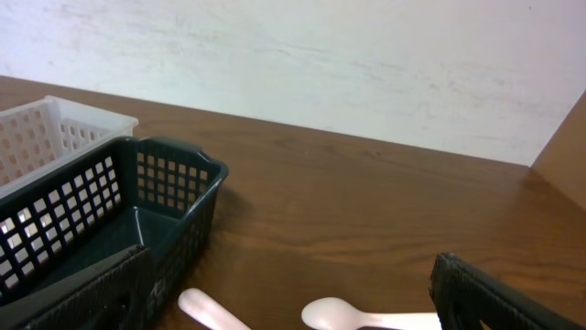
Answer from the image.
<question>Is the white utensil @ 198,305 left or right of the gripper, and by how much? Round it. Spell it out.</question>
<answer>eight centimetres to the left</answer>
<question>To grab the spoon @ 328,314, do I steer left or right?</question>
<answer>right</answer>
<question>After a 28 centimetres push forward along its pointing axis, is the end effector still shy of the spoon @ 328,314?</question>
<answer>no</answer>
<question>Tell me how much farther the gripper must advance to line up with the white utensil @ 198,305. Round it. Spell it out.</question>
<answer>eleven centimetres</answer>
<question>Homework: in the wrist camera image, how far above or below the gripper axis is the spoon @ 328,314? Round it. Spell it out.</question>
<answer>sixteen centimetres down</answer>
